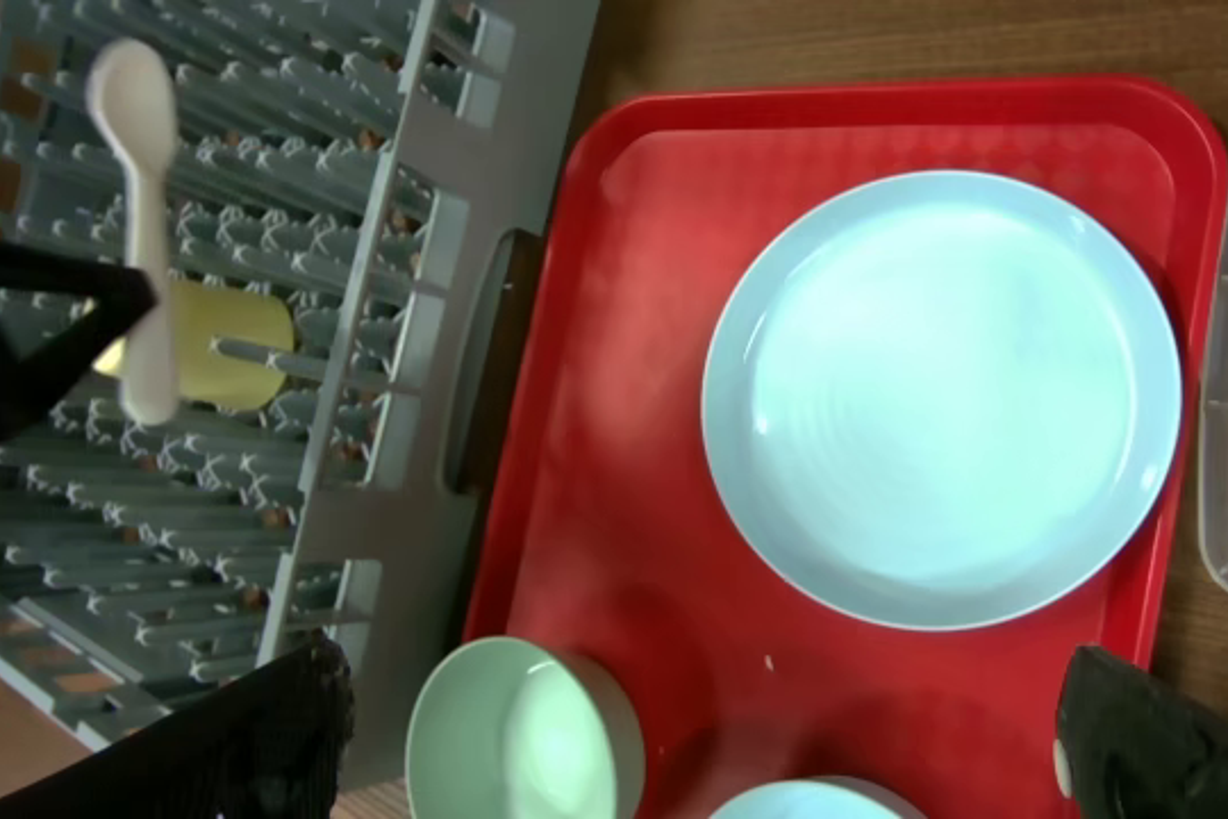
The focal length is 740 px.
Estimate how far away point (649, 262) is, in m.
0.380
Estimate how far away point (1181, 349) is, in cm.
26.9
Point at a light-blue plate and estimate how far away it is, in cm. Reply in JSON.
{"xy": [942, 383], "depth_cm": 30.7}
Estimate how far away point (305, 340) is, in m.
0.460
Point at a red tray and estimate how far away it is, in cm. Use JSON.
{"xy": [781, 690], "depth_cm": 32.1}
